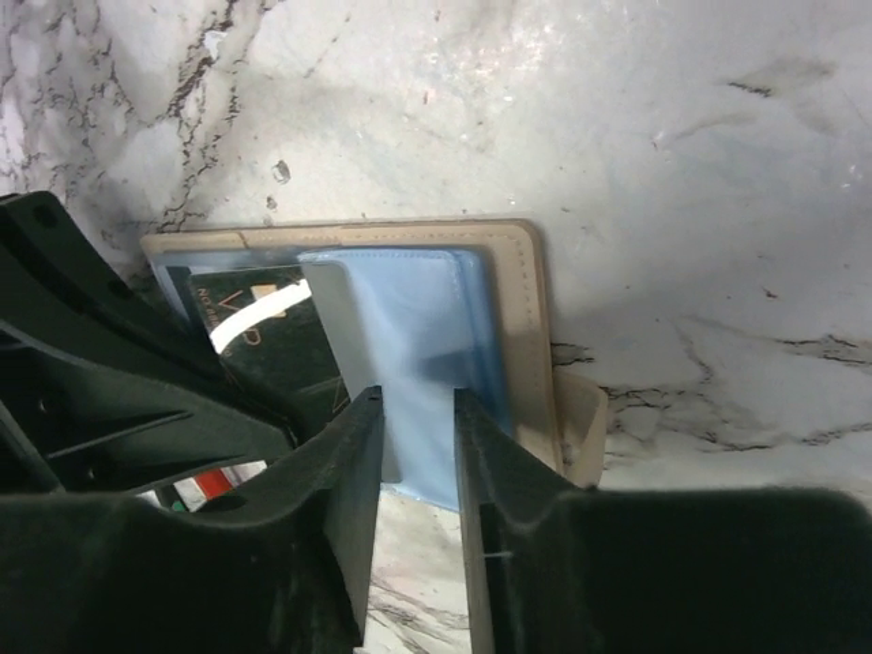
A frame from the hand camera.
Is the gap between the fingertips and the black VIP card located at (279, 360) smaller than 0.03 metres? no
